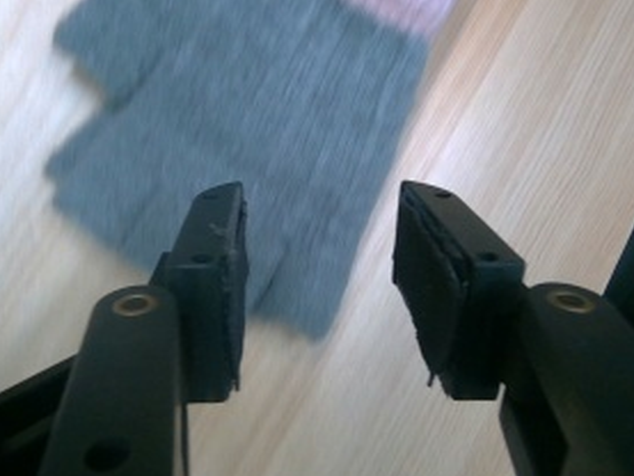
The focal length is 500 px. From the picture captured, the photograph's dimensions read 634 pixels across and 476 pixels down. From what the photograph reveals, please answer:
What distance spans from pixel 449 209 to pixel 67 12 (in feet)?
0.439

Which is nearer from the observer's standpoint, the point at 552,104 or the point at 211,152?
the point at 211,152

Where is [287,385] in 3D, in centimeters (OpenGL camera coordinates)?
(-1.0, -4.8, -16.2)

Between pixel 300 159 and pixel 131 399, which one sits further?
pixel 300 159

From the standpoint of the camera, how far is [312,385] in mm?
164

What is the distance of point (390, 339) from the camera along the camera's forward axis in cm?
17.1

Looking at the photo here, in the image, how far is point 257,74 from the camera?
0.156m

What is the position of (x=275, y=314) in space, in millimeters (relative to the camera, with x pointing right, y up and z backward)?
(-14, -25, -161)

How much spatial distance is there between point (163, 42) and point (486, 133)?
0.382ft

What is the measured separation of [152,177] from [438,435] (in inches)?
5.08

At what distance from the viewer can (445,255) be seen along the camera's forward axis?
8.7cm

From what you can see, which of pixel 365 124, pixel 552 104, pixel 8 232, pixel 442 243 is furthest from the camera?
pixel 552 104

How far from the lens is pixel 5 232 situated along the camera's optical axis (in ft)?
0.471

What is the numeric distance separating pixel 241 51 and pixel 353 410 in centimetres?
12.2

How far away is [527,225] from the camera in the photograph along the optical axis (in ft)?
0.611

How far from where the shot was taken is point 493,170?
0.184 metres

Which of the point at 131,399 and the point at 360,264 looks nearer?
the point at 131,399

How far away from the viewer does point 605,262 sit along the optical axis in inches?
7.61

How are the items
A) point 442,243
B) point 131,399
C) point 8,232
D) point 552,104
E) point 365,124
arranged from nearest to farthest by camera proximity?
point 131,399
point 442,243
point 8,232
point 365,124
point 552,104

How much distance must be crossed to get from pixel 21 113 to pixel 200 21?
0.062 m

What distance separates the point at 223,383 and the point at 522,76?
165 mm

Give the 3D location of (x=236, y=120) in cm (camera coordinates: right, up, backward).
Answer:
(-2.5, 3.7, -15.5)

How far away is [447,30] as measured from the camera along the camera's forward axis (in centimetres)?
18.3
